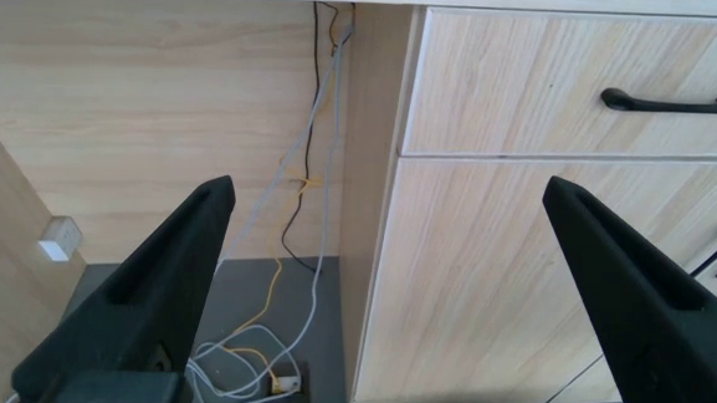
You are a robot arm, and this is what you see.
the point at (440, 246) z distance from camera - 47.9 centimeters
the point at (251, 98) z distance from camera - 81.6 centimeters
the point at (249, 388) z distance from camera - 96.1 centimeters
